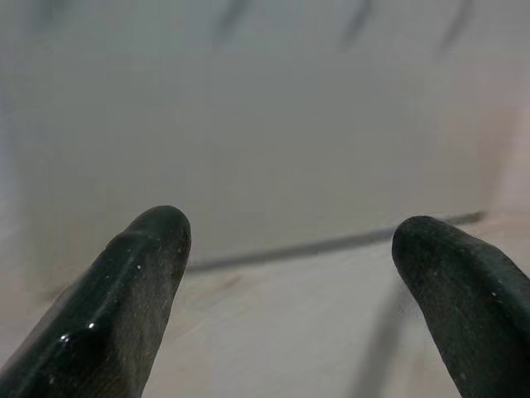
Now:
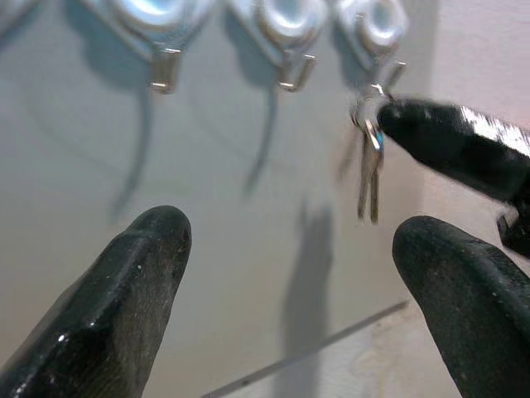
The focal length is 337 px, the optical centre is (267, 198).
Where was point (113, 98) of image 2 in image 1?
out of view
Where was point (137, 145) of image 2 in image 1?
out of view
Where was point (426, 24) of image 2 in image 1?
out of view
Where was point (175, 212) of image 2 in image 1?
on the gripper
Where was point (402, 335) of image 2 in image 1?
hidden
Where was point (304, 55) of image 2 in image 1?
out of view
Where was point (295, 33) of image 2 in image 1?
out of view
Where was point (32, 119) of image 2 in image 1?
out of view
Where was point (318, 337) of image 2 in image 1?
hidden
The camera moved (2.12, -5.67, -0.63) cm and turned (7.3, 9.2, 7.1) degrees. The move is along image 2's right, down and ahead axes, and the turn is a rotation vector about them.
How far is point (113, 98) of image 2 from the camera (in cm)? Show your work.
In image 1: out of view, so can't triangulate
Estimated depth ≈ 13.1 cm
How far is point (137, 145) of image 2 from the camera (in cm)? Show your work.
In image 1: out of view, so can't triangulate
Estimated depth ≈ 14.2 cm
